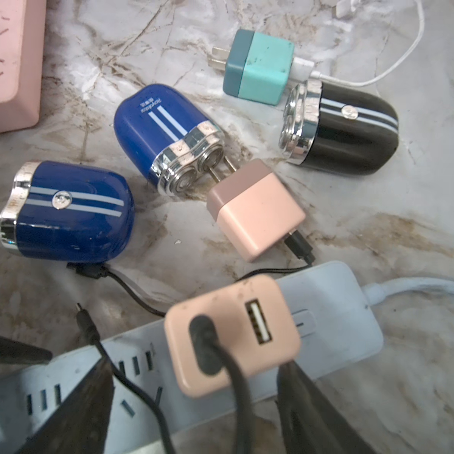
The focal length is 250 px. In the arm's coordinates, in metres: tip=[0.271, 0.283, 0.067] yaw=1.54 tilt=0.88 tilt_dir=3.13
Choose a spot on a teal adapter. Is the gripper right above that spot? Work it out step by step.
Teal adapter: at (262, 66)
Spot straight below the gripper: (196, 370)
Error right in the image ≈ 0.046 m
Error up in the image ≈ 0.178 m
Image right, in the arm's axes = (cos(yaw), sin(yaw)) = (cos(1.54), sin(1.54)) = (0.031, 1.000)
Image up, in the arm's axes = (-sin(yaw), cos(yaw)) = (-1.000, 0.031)
Move = error right × image right + error up × image up = 0.046 × (0.031, 1.000) + 0.178 × (-1.000, 0.031) = (-0.177, 0.052) m
Target = tip + move = (0.271, 0.283) + (-0.177, 0.052) = (0.094, 0.335) m
Length of the move = √((-0.177)² + 0.052²) = 0.184 m
Lined up (within 0.02 m)? 0.184 ≥ 0.02, so no
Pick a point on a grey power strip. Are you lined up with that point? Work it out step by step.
Grey power strip: at (328, 310)
Spot straight below the gripper: (196, 370)
Error right in the image ≈ 0.063 m
Error up in the image ≈ 0.023 m
Image right, in the arm's axes = (cos(yaw), sin(yaw)) = (cos(1.54), sin(1.54)) = (0.031, 1.000)
Image up, in the arm's axes = (-sin(yaw), cos(yaw)) = (-1.000, 0.031)
Move = error right × image right + error up × image up = 0.063 × (0.031, 1.000) + 0.023 × (-1.000, 0.031) = (-0.021, 0.064) m
Target = tip + move = (0.271, 0.283) + (-0.021, 0.064) = (0.250, 0.347) m
Length of the move = √((-0.021)² + 0.064²) = 0.067 m
Lined up (within 0.02 m)? 0.067 ≥ 0.02, so no
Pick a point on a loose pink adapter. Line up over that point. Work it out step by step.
Loose pink adapter: at (257, 208)
Spot straight below the gripper: (196, 370)
Error right in the image ≈ 0.034 m
Error up in the image ≈ 0.074 m
Image right, in the arm's axes = (cos(yaw), sin(yaw)) = (cos(1.54), sin(1.54)) = (0.031, 1.000)
Image up, in the arm's axes = (-sin(yaw), cos(yaw)) = (-1.000, 0.031)
Move = error right × image right + error up × image up = 0.034 × (0.031, 1.000) + 0.074 × (-1.000, 0.031) = (-0.073, 0.036) m
Target = tip + move = (0.271, 0.283) + (-0.073, 0.036) = (0.198, 0.319) m
Length of the move = √((-0.073)² + 0.036²) = 0.081 m
Already lined up (within 0.02 m)? 0.081 ≥ 0.02, so no
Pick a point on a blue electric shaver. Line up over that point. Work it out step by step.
Blue electric shaver: at (69, 220)
Spot straight below the gripper: (196, 370)
Error right in the image ≈ -0.069 m
Error up in the image ≈ 0.065 m
Image right, in the arm's axes = (cos(yaw), sin(yaw)) = (cos(1.54), sin(1.54)) = (0.031, 1.000)
Image up, in the arm's axes = (-sin(yaw), cos(yaw)) = (-1.000, 0.031)
Move = error right × image right + error up × image up = -0.069 × (0.031, 1.000) + 0.065 × (-1.000, 0.031) = (-0.067, -0.067) m
Target = tip + move = (0.271, 0.283) + (-0.067, -0.067) = (0.204, 0.216) m
Length of the move = √((-0.067)² + (-0.067)²) = 0.095 m
Already lined up (within 0.02 m)? 0.095 ≥ 0.02, so no
